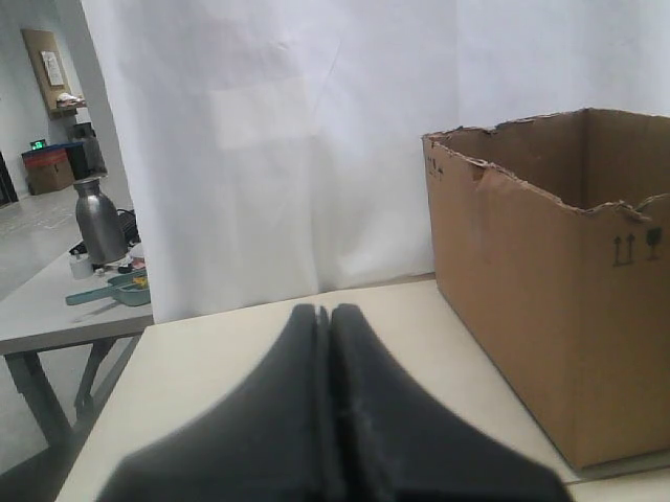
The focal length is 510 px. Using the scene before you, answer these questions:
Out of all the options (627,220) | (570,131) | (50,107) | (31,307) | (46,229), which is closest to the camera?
(627,220)

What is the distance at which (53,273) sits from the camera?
1.08 meters

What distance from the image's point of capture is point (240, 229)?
0.67 m

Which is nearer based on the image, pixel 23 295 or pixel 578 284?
pixel 578 284

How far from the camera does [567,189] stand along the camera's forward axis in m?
0.62

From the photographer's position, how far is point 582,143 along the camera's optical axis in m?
0.60

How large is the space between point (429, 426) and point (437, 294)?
1.963 feet

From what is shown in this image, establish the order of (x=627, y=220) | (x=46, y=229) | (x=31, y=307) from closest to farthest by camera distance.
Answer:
(x=627, y=220)
(x=31, y=307)
(x=46, y=229)

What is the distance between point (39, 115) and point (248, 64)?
4.93 metres

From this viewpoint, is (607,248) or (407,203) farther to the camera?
(407,203)

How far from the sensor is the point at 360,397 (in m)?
0.08

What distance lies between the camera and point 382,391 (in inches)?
3.16

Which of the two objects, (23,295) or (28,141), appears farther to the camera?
(28,141)

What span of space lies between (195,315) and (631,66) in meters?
0.64

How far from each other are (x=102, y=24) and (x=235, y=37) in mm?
143

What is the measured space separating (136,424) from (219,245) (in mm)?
243

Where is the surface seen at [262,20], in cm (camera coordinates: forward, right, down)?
(58.6, -8.0, -23.5)

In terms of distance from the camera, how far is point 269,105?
619mm

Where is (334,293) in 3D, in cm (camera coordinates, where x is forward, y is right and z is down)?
(70.6, 0.2, 9.0)

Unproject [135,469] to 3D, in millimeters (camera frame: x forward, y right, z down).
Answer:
(53, -20, 25)

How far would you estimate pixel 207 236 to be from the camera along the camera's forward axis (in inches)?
26.36

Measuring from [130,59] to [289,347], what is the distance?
58.0 cm

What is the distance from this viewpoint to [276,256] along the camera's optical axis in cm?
68.8
